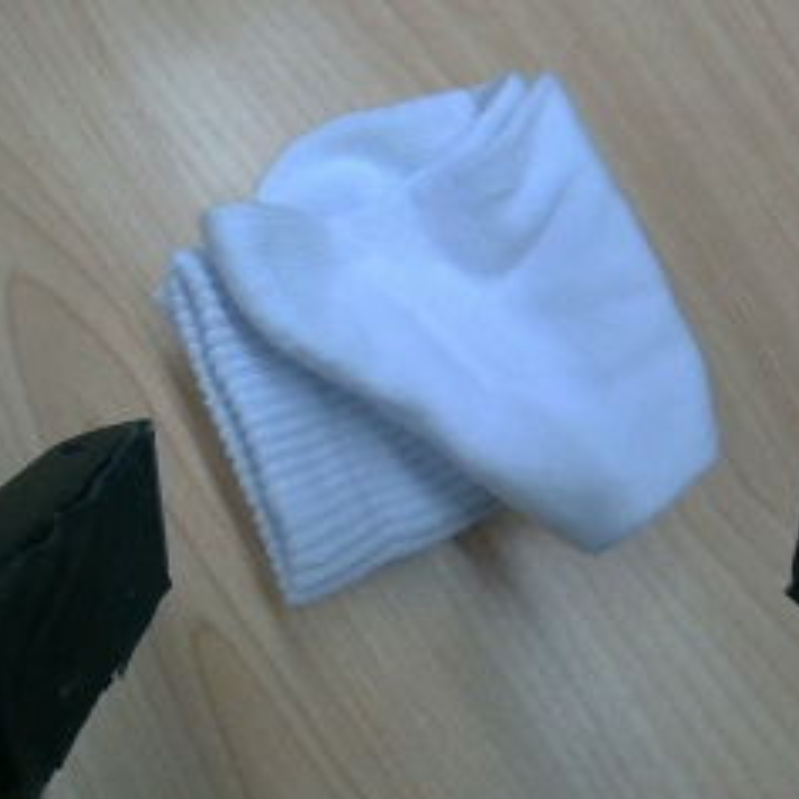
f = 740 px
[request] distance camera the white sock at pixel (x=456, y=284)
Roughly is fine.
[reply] 15 centimetres
